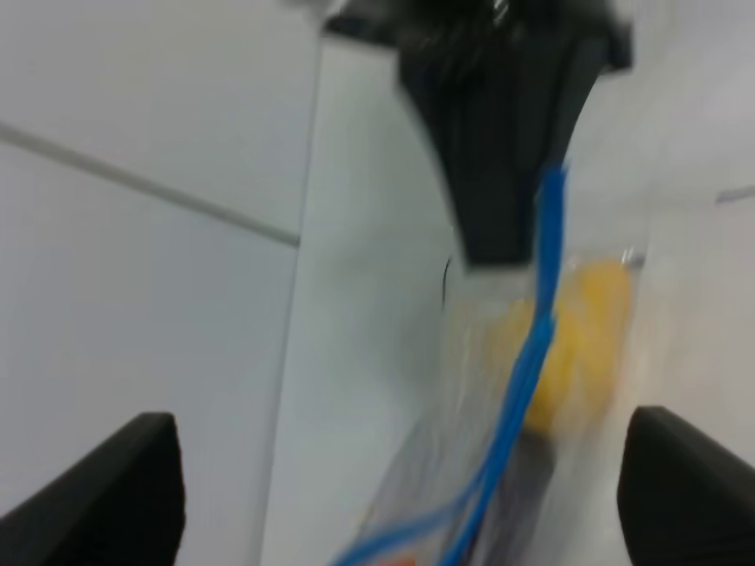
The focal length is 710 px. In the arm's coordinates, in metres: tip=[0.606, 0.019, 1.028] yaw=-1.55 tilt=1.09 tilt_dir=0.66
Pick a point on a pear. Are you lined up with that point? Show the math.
Pear: pixel (585, 330)
Spot straight below the gripper: right of the image
Gap right in the image: about -0.108 m
Gap up in the image: about 0.104 m
Image right, in the arm's axes = (cos(yaw), sin(yaw)) = (cos(-1.55), sin(-1.55)) = (0.021, -1.000)
Image up, in the arm's axes = (-sin(yaw), cos(yaw)) = (1.000, 0.021)
Move = gap right * image right + gap up * image up = -0.108 * (0.021, -1.000) + 0.104 * (1.000, 0.021) = (0.102, 0.110) m
Target = tip + move = (0.606, 0.019) + (0.102, 0.110) = (0.708, 0.129) m
Distance to move = sqrt(0.102^2 + 0.110^2) = 0.150 m
Lined up (within 0.02 m)? 0.150 >= 0.02, so no
